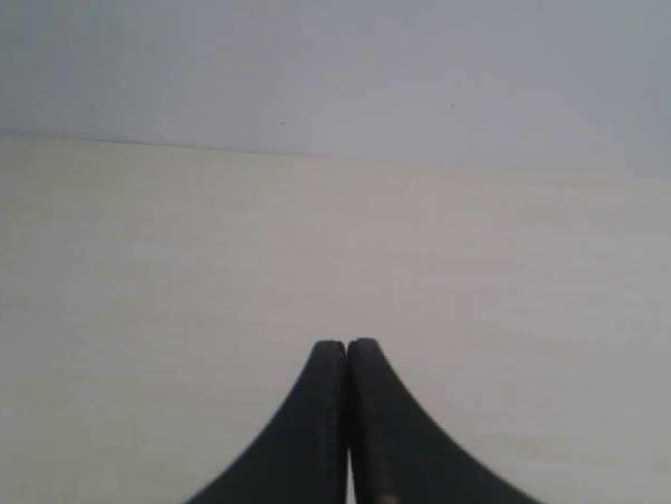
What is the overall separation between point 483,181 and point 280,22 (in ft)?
1.016

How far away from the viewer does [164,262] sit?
1.633ft

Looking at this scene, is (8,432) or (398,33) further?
(398,33)

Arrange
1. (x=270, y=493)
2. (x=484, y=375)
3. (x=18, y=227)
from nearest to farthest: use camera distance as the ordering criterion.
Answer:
(x=270, y=493)
(x=484, y=375)
(x=18, y=227)

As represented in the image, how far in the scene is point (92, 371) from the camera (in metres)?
0.382

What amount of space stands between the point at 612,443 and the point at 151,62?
2.029ft

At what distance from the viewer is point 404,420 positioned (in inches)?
3.33

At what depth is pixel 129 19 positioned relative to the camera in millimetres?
642

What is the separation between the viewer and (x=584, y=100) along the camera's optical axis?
0.646 m

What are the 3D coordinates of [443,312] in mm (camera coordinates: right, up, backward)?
(89, -49, -455)

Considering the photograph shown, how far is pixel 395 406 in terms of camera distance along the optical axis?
0.089 metres

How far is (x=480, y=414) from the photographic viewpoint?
366 mm

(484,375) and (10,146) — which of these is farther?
(10,146)

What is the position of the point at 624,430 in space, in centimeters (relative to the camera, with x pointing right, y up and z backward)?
(18.7, -11.5, -36.2)

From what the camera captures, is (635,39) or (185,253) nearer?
(185,253)

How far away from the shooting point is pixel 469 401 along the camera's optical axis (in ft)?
1.230

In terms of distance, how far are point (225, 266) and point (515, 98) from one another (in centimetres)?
40.3

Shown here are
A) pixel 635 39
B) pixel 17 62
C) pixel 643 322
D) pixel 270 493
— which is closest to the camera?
pixel 270 493

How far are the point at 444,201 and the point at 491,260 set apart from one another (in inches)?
4.83

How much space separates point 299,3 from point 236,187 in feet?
0.723

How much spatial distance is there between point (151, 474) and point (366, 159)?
0.488m

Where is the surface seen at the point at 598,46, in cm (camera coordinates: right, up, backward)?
(29.5, 23.1, -61.1)

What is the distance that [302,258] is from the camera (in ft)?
1.679
